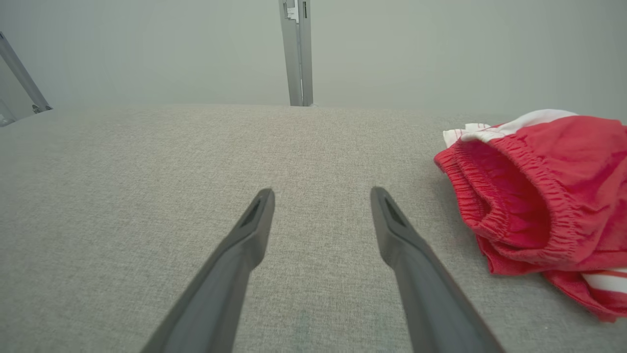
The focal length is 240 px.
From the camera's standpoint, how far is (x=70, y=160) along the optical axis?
0.302 m

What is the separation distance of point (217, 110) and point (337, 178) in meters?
0.276

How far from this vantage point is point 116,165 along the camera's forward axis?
0.926 ft

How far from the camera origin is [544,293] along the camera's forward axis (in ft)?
0.525

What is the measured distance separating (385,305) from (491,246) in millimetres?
89

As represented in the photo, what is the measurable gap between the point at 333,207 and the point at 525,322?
0.503 feet

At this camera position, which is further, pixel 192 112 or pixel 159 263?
pixel 192 112

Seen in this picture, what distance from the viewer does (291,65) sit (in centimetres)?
68.0

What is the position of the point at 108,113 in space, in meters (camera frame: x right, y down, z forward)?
(-0.374, -0.113, 0.433)

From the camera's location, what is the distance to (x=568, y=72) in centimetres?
58.2

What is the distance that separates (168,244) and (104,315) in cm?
6.0

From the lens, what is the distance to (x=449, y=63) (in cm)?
62.1

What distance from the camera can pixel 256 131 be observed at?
1.109ft

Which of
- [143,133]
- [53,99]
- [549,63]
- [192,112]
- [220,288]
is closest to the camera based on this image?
[220,288]

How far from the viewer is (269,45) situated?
2.136ft

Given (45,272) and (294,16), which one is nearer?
(45,272)

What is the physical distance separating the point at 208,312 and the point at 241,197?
0.182 meters

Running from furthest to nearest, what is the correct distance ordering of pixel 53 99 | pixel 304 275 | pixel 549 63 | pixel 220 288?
pixel 53 99
pixel 549 63
pixel 304 275
pixel 220 288

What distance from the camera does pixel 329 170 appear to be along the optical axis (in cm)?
26.2

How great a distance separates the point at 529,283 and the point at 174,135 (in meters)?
0.410

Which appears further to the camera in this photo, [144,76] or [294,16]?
[144,76]

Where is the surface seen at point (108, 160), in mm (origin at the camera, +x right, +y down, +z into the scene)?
(-253, -19, 294)

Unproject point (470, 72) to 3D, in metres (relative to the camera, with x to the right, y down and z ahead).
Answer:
(0.414, -0.269, 0.625)
